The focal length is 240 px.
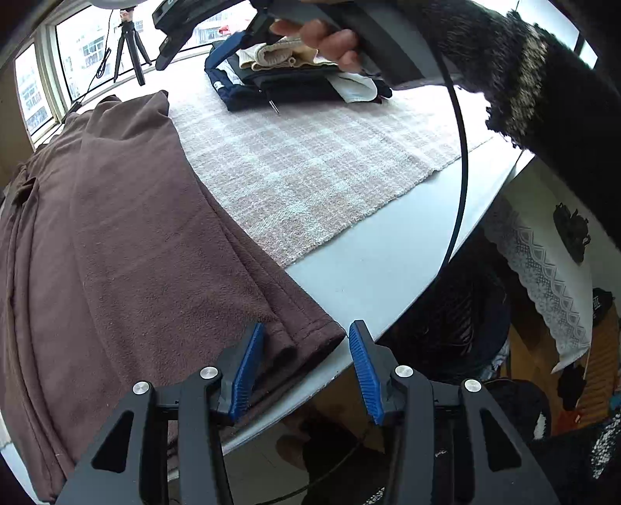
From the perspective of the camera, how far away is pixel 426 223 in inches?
7.10

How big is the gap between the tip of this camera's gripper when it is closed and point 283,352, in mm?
21

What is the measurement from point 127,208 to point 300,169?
0.147 m

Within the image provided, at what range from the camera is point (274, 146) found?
0.658 feet

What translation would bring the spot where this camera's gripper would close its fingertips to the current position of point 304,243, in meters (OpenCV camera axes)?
(0.000, -0.048, 0.026)

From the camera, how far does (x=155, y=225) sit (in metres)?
0.144

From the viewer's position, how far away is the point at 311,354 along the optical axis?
0.392 ft

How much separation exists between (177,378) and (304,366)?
0.068 meters

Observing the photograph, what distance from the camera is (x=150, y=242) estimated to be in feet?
0.453

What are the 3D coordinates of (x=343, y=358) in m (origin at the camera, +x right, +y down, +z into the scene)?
(0.021, 0.054, 0.127)

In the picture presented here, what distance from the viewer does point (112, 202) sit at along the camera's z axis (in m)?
0.149

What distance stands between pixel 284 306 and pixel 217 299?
3.7 cm

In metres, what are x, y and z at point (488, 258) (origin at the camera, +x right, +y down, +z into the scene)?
(0.528, -0.012, 0.547)

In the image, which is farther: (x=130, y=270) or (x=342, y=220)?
(x=342, y=220)

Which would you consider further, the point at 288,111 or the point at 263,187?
the point at 288,111

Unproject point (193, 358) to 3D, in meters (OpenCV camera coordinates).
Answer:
(-0.059, 0.050, 0.109)

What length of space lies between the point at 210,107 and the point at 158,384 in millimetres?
294

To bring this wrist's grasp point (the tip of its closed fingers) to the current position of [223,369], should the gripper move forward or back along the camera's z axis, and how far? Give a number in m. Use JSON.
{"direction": "back", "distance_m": 0.053}

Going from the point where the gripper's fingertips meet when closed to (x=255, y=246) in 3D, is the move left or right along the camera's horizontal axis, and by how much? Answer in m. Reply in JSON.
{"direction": "left", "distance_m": 0.031}

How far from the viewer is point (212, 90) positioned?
261 mm

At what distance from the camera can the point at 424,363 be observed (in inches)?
18.51

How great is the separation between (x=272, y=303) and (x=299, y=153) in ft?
0.454

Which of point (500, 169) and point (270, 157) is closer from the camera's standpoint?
point (270, 157)

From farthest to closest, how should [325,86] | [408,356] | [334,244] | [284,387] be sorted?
[408,356], [325,86], [334,244], [284,387]

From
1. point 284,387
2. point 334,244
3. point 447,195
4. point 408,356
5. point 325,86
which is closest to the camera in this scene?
point 284,387

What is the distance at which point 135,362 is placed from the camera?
0.102 metres

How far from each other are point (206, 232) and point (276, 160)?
92 mm
